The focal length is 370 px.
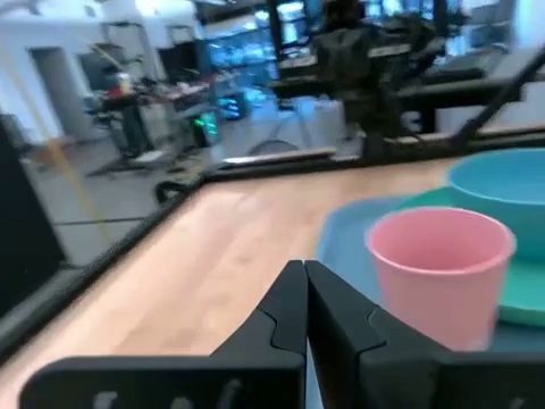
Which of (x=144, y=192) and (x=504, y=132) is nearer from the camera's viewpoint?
(x=504, y=132)

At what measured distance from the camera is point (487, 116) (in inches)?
24.94

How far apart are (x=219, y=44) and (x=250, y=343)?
4.79 metres

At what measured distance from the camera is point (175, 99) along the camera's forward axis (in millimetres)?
4406

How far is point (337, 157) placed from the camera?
0.72 meters

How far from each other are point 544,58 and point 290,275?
2.246 feet

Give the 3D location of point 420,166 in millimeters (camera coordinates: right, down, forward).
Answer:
(255, -65, 637)

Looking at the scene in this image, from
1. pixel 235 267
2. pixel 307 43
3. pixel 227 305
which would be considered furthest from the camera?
pixel 307 43

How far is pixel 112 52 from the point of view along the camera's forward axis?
170.96 inches

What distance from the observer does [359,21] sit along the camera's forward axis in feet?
1.67

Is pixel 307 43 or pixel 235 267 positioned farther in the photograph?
pixel 307 43

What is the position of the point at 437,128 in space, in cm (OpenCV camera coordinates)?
(45.8, -20.9, 102.6)

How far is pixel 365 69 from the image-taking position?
19.54 inches

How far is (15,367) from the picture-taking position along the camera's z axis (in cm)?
35.3

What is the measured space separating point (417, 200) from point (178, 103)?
437.5 centimetres

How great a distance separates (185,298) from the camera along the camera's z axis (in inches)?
16.05

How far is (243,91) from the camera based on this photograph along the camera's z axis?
4568 mm

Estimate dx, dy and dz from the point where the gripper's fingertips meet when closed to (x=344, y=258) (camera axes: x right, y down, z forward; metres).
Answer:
(0.072, 0.040, 0.301)

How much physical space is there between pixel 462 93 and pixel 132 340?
97.2cm

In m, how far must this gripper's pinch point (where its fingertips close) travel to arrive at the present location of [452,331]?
0.15

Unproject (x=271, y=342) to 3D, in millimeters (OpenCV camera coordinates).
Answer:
(0, 23, 61)

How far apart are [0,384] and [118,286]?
15.3 cm

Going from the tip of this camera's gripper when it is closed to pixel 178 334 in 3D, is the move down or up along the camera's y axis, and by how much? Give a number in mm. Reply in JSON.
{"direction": "down", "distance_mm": 105}

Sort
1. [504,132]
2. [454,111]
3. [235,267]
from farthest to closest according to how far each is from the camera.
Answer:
[454,111], [504,132], [235,267]

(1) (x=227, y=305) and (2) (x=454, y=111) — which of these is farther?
(2) (x=454, y=111)

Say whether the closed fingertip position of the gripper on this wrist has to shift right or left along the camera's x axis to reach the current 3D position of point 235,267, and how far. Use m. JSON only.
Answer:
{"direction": "left", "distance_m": 0.053}

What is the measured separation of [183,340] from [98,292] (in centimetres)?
18.2
